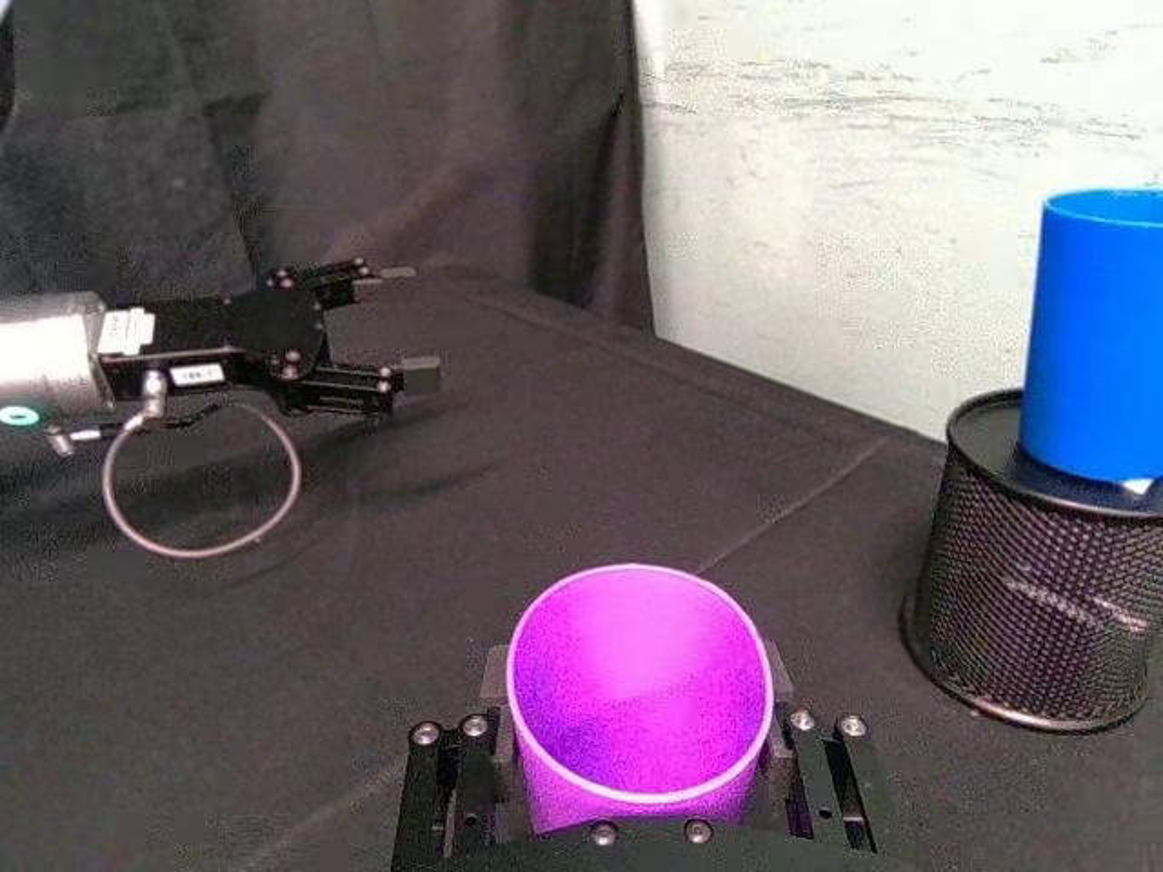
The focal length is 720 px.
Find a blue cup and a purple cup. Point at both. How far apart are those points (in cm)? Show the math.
Blue cup: at (1093, 400), depth ≈ 21.7 cm
Purple cup: at (640, 689), depth ≈ 17.0 cm
Difference across the image ≈ 15.9 cm
Depth difference = 21.7 − 17.0 = 4.7 cm
Distance = √(difference across the image² + depth difference²) = √(15.9² + 4.7²) = 16.6 cm
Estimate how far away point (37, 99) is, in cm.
61.3
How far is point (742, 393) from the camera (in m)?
0.51
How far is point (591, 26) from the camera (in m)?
0.86
